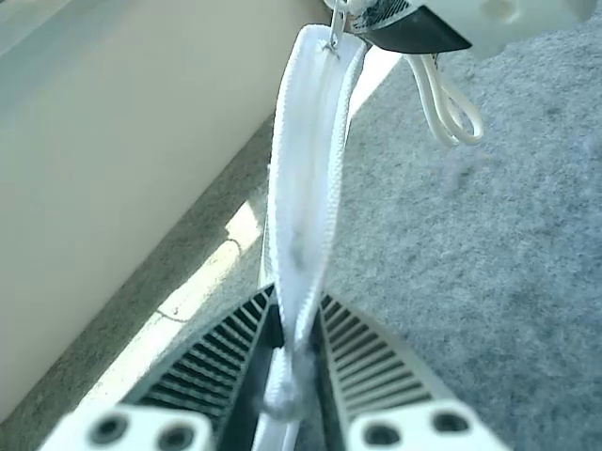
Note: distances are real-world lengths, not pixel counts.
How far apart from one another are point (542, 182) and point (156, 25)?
0.399 meters

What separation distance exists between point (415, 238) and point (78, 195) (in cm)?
35.2

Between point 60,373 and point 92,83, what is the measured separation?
304 mm

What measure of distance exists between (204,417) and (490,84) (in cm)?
39.0

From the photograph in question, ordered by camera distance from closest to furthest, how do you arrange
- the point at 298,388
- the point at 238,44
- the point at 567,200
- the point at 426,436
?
the point at 426,436 → the point at 298,388 → the point at 567,200 → the point at 238,44

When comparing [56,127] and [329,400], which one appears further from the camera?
[56,127]

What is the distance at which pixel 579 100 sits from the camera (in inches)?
12.31

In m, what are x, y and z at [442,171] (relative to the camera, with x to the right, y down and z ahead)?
(0.113, -0.043, 0.341)

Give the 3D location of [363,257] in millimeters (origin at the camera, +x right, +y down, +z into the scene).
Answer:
(48, 25, 325)

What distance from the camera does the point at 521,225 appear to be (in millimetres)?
271

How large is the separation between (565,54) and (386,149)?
16.4cm

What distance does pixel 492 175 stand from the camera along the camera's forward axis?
1.018ft

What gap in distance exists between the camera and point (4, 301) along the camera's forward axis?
436mm

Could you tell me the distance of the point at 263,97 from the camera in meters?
0.557

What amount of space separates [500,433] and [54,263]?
0.443m

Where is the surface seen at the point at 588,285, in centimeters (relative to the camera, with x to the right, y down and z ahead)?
(15.3, 3.2, 22.7)

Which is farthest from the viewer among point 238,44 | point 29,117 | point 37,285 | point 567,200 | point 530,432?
point 238,44

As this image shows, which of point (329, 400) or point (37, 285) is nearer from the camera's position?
point (329, 400)

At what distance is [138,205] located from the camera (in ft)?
1.623

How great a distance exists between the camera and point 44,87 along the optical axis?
1.330ft

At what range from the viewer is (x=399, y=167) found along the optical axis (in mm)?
372

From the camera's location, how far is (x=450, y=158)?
34.6cm

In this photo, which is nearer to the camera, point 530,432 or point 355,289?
point 530,432
